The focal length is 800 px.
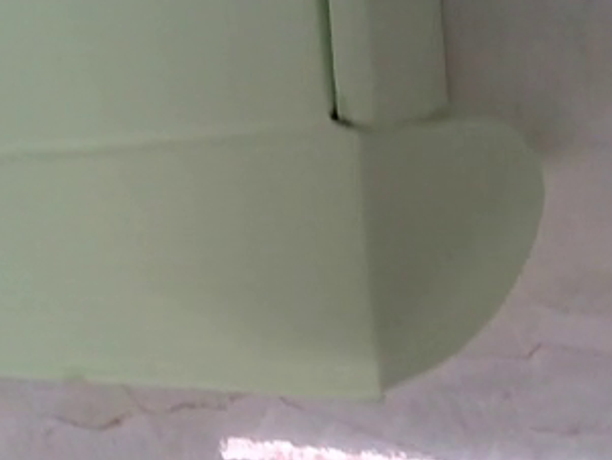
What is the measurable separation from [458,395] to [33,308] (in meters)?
0.081

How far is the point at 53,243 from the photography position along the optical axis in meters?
0.134

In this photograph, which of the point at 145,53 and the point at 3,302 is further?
the point at 3,302

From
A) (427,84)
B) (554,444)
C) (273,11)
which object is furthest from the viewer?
(554,444)

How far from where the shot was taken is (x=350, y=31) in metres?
0.103

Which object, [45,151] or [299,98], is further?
[45,151]

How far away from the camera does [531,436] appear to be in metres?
0.151

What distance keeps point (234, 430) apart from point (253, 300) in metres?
0.074

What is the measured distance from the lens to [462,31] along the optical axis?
0.140 metres

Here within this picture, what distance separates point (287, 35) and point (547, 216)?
61 mm

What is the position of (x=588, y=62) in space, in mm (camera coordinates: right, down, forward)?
(47, -28, 132)

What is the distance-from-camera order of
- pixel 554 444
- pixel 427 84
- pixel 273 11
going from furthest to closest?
1. pixel 554 444
2. pixel 427 84
3. pixel 273 11

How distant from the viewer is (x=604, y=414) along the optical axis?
0.144m

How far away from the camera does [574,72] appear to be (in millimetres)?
133

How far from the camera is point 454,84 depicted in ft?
0.469

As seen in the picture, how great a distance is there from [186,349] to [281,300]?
2.1 centimetres

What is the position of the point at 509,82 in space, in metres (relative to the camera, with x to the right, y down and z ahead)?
(0.035, -0.025, 0.139)

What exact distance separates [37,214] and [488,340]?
0.084 m

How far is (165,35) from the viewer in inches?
4.58

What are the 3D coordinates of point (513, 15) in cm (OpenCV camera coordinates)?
(3.5, -3.6, 13.6)

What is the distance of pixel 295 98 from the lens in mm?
107
